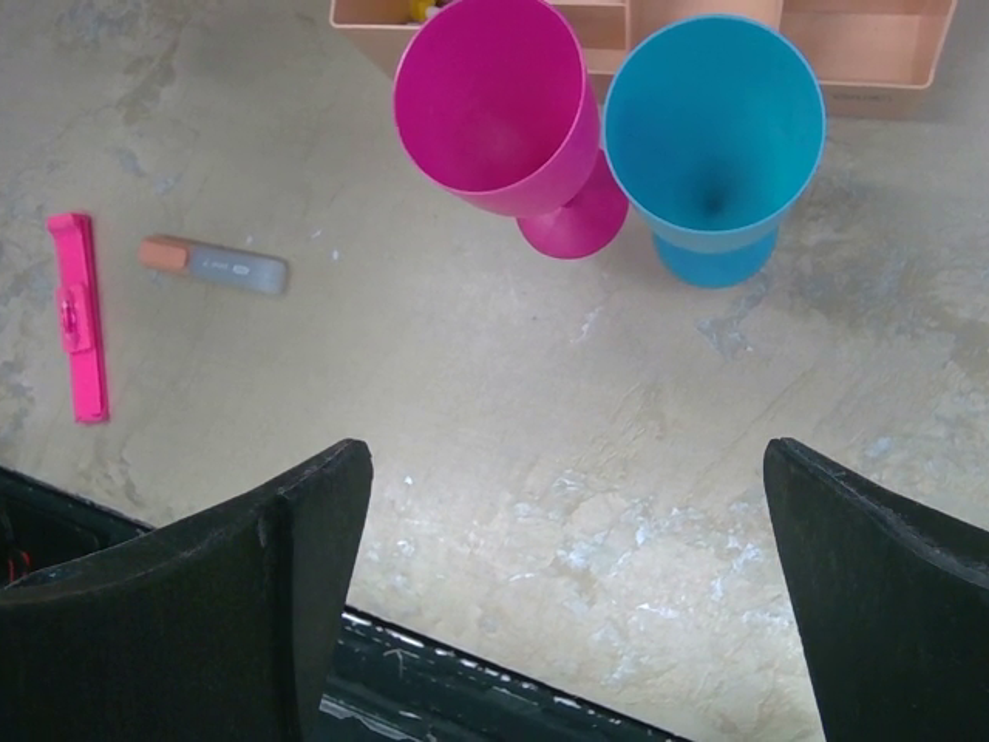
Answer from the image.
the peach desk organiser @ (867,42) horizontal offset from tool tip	18 centimeters right.
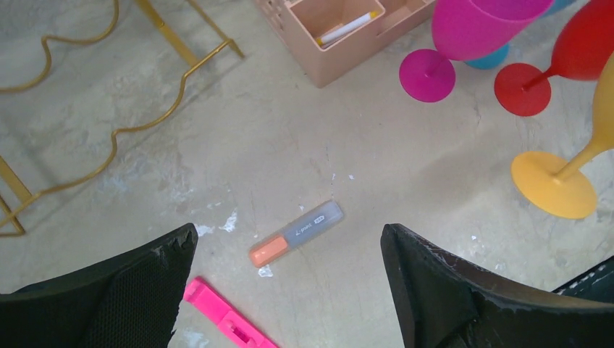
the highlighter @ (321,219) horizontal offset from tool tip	2 centimeters right.
